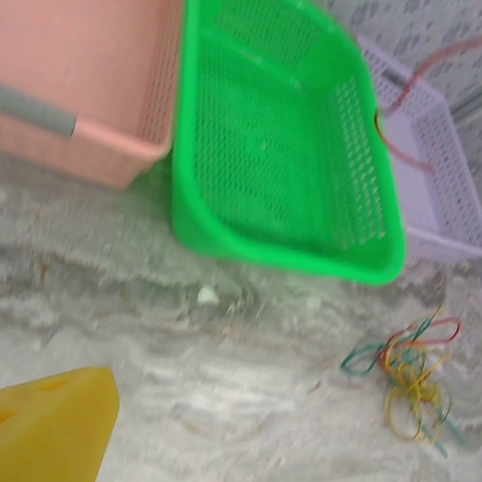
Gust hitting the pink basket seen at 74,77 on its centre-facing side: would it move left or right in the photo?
Left.
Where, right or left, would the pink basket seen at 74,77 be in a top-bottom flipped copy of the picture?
Left.
